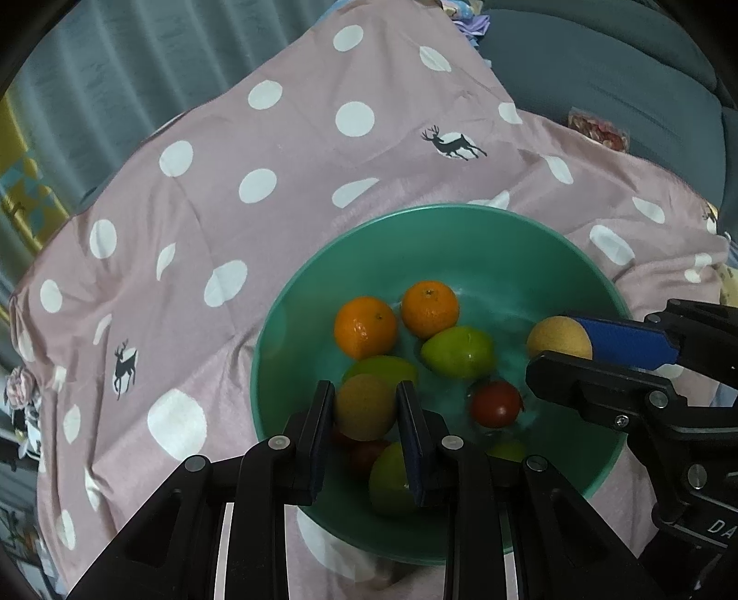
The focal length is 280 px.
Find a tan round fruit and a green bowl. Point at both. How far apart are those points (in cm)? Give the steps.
Tan round fruit: at (365, 411), depth ~ 10.3 cm
Green bowl: at (513, 273), depth ~ 19.1 cm
Difference in the image plane ~ 12.9 cm
Depth difference = 19.1 - 10.3 = 8.8 cm
Distance = sqrt(difference in the image plane**2 + depth difference**2) = sqrt(12.9**2 + 8.8**2) = 15.6 cm
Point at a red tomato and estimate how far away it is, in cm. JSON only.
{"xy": [496, 407], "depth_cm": 14.9}
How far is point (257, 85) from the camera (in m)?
0.375
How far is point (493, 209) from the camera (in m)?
0.168
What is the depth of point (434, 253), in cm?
20.8
